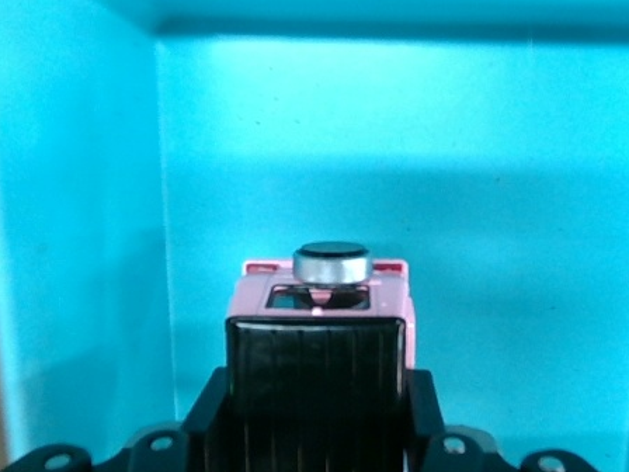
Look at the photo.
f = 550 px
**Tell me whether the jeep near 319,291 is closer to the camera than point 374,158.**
yep

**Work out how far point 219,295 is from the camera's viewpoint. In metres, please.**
0.248 m

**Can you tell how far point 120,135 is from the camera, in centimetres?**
20.1 cm

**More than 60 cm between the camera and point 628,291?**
nope

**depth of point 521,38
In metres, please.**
0.211 m

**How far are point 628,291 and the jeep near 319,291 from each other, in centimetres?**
16.8 cm

